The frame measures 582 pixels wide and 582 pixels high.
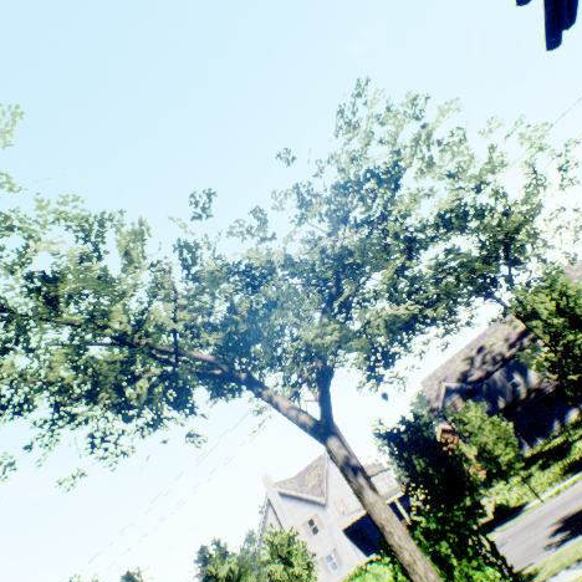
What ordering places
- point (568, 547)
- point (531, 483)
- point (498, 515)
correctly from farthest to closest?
point (531, 483), point (498, 515), point (568, 547)

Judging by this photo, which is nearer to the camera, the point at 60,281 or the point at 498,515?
the point at 60,281

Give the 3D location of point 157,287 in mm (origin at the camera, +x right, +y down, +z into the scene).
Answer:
(-2788, -98, 8256)

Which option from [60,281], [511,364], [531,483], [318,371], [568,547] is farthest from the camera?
[511,364]

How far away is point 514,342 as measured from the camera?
40.2m

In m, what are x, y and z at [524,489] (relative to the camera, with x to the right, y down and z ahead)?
(15.75, 13.30, 27.61)

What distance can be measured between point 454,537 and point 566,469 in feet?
66.2

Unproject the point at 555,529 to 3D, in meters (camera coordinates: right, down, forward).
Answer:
(10.81, 9.68, 16.79)

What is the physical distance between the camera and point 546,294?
14.6 metres

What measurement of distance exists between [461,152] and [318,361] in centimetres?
656

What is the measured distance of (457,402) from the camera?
40.1m

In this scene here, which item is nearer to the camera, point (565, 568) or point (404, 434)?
point (565, 568)

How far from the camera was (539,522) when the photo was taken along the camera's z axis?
19.3 meters

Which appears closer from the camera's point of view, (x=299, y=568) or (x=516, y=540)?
(x=516, y=540)

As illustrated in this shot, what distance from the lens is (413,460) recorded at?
1467 centimetres

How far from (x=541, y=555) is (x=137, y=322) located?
16.6 meters

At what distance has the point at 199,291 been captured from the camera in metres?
7.72

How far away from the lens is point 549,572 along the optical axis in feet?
41.6

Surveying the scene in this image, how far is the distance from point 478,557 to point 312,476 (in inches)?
1565

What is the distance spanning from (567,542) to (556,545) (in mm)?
649

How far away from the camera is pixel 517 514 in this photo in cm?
2364

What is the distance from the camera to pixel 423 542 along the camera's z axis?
909cm

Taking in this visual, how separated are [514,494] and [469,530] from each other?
21.1 metres
